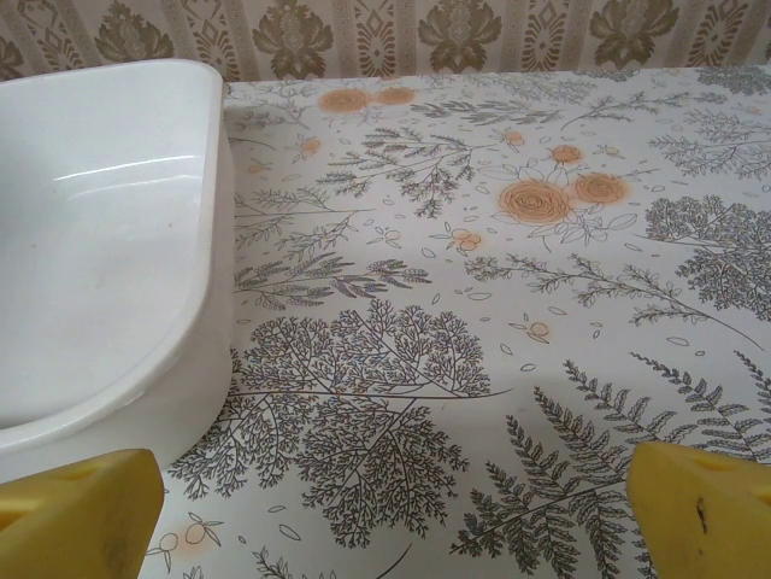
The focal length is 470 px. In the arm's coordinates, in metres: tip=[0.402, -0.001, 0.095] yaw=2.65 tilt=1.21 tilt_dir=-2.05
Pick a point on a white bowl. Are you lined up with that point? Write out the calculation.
White bowl: pixel (116, 162)
Where the gripper would land if lowered straight down: (408, 571)
Error right in the picture ≈ -0.174 m
Error up in the picture ≈ 0.226 m
Picture right, in the arm's axes = (cos(yaw), sin(yaw)) = (cos(2.65), sin(2.65)) = (-0.882, 0.472)
Picture up, in the arm's axes = (-sin(yaw), cos(yaw)) = (-0.472, -0.882)
Move = error right × picture right + error up × picture up = -0.174 × (-0.882, 0.472) + 0.226 × (-0.472, -0.882) = (0.047, -0.281) m
New position = tip + move = (0.402, -0.001) + (0.047, -0.281) = (0.449, -0.282) m
Distance to move = √(0.047² + (-0.281)²) = 0.285 m
Lined up (within 0.02 m)? 0.285 ≥ 0.02, so no
